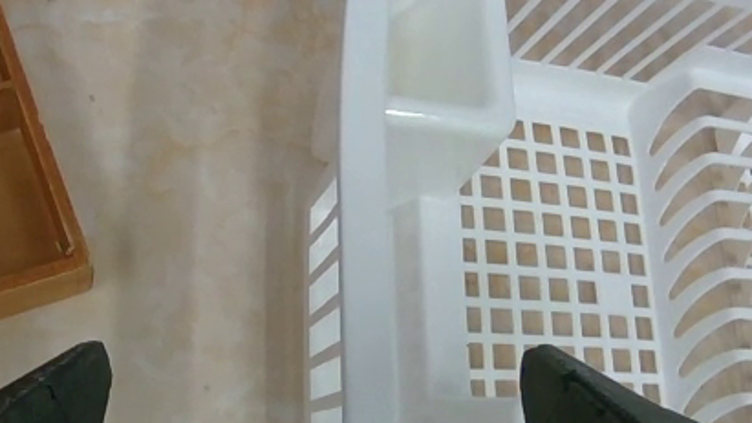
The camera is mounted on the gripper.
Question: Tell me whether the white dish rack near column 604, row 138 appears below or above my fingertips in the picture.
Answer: above

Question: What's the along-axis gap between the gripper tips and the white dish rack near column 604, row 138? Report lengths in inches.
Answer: 10.9 in

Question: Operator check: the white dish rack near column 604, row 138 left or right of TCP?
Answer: right

